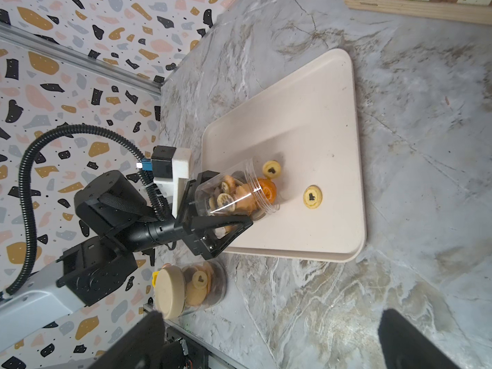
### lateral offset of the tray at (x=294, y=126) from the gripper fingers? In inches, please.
Best guess: 1.2in right.

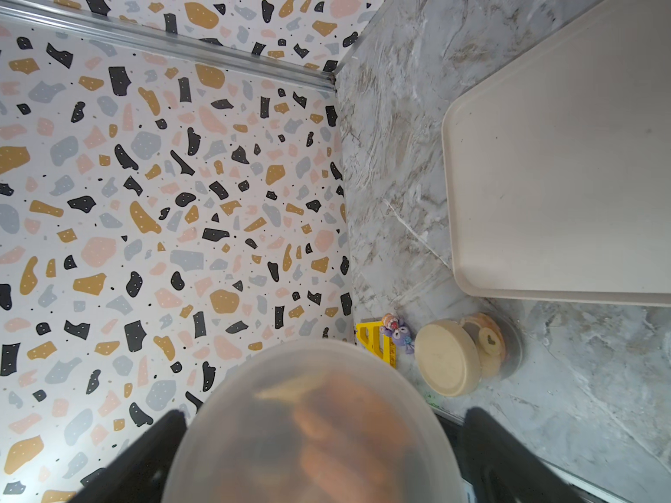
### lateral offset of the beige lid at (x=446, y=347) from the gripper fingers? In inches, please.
Best guess: 5.4in right.

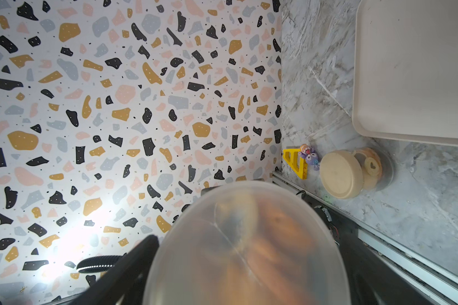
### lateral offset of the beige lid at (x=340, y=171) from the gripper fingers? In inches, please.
Best guess: 6.3in right.

